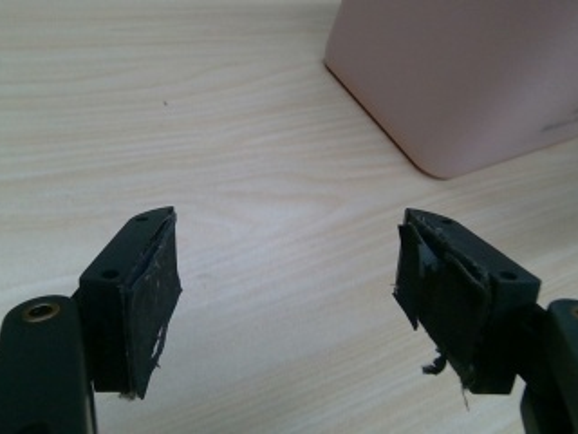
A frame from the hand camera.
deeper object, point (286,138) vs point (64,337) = point (286,138)
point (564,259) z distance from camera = 10.0in
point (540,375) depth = 2.7in
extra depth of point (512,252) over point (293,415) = 3.5in
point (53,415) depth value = 1.8in
